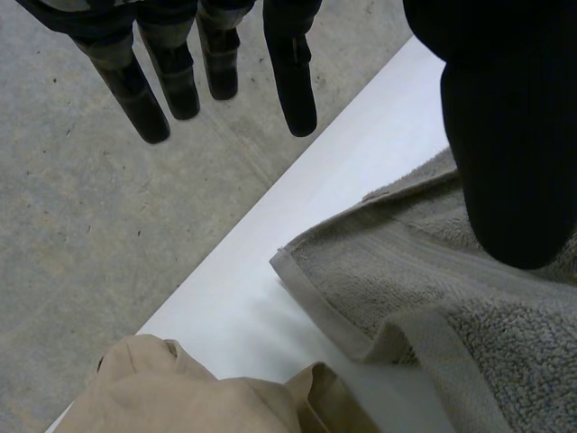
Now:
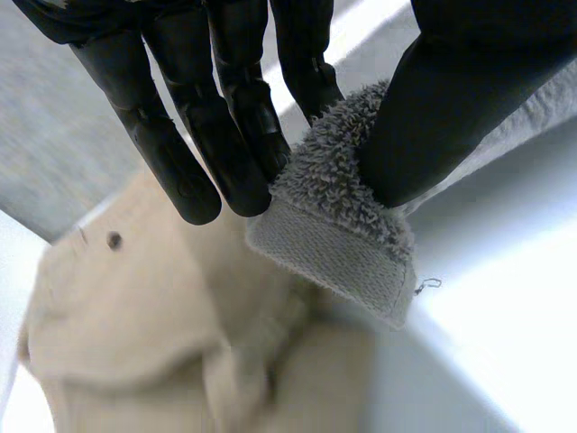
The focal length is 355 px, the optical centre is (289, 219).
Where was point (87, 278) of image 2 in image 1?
out of view
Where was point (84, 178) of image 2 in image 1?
[31, 391]
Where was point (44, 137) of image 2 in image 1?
out of view
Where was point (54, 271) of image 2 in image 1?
out of view
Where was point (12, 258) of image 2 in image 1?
out of view
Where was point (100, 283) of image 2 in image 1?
out of view
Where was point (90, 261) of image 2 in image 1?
out of view
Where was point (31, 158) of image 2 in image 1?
out of view
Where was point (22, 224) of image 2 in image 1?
out of view
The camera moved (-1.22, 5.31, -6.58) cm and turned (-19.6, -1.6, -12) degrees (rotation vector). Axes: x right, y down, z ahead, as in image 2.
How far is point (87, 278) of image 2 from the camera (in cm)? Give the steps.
In image 1: out of view, so can't triangulate
Estimated depth ≈ 32.7 cm
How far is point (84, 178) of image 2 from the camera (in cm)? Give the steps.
In image 1: (31, 391)
Lens distortion: small
Corrected for the turn = (31, 391) rotated by (19.6, 1.6, 12) degrees = (48, 208)
Disparity in x = 48 − 84 = -36 px
Pixels from centre = 48 − 289 = -241 px
Depth = (focal length × move right − pixels from centre × move ahead) / disparity = (355 × (-1.22) − (-241) × (-6.58)) / (-36) = (-433.1 − 1585.78) / (-36) = -2018.88 / (-36) = 56.1 cm
